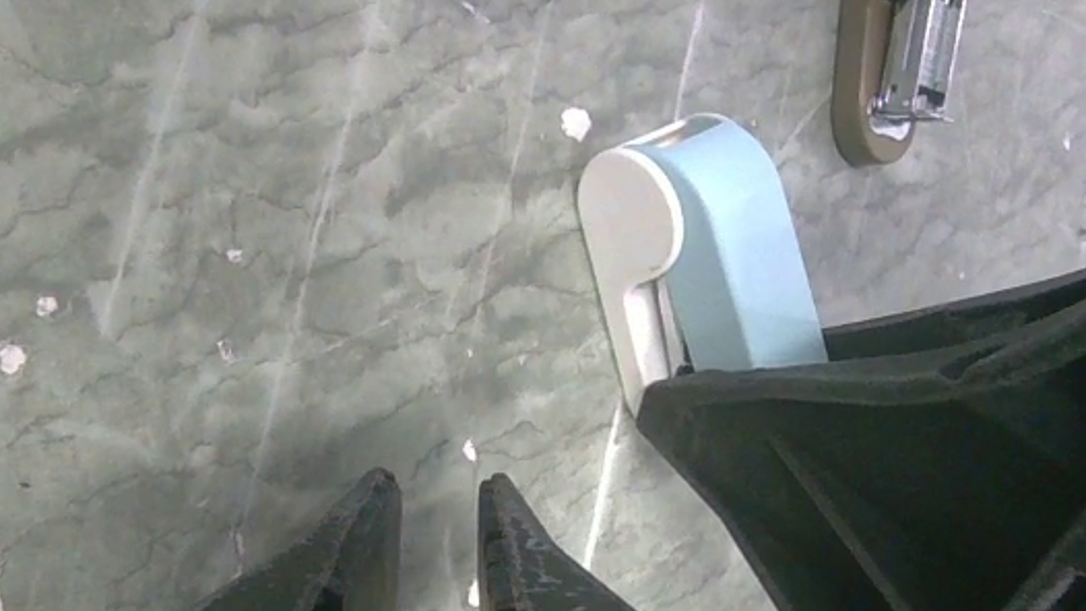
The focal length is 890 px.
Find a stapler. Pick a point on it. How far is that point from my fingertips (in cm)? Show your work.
Where the fingertips would meet: pixel (435, 492), depth: about 14.9 cm
Stapler: pixel (684, 211), depth: about 16.2 cm
Ahead = object depth - fingertip depth = 16.2 - 14.9 = 1.3 cm
Right of the fingertips: about 4.4 cm
Down from the fingertips: about -4.9 cm
Straight-line distance = sqrt(ahead^2 + right^2 + down^2) = sqrt(1.3^2 + 4.4^2 + (-4.9)^2) = 6.7 cm
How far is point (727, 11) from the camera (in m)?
0.200
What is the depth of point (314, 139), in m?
0.147
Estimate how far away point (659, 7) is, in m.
0.188
